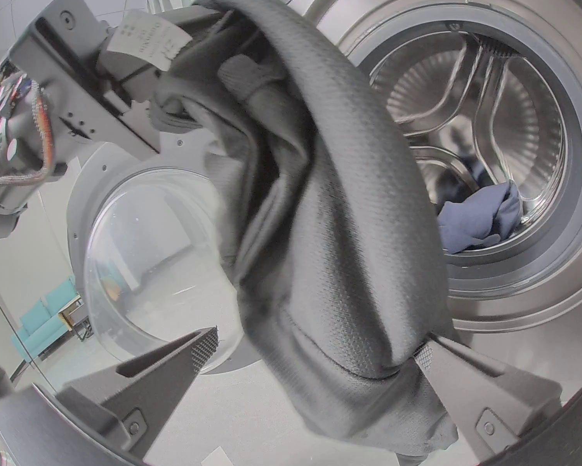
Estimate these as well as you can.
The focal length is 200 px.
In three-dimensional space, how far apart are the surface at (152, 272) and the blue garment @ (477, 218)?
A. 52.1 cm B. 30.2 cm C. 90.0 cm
A
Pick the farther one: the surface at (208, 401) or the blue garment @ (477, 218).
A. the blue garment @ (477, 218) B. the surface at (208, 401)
B
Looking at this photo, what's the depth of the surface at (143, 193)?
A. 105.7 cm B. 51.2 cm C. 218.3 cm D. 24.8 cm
D
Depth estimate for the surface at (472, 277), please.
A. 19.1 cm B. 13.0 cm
A
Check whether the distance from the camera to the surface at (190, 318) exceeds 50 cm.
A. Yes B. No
B
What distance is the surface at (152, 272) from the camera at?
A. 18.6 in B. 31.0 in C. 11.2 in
C
